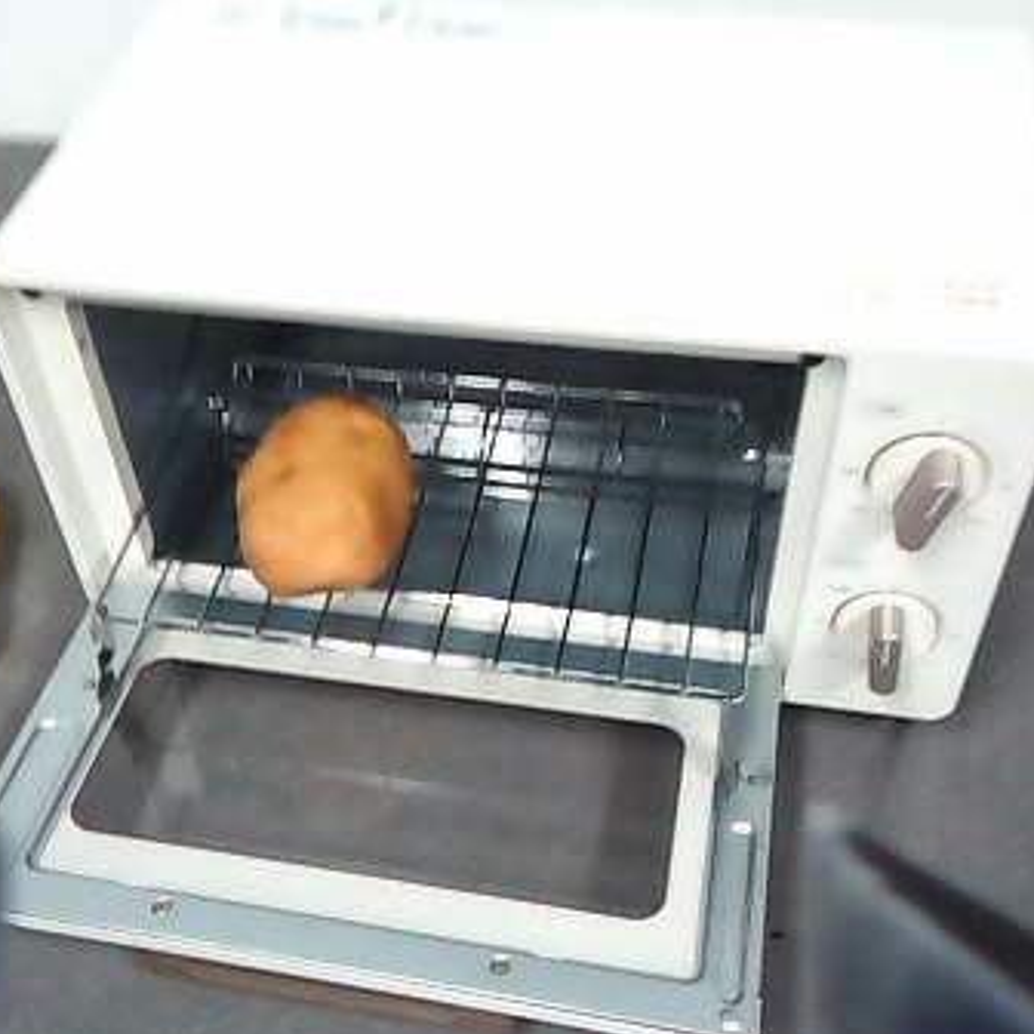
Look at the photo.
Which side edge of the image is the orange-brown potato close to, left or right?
Left
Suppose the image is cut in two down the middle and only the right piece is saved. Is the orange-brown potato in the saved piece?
No
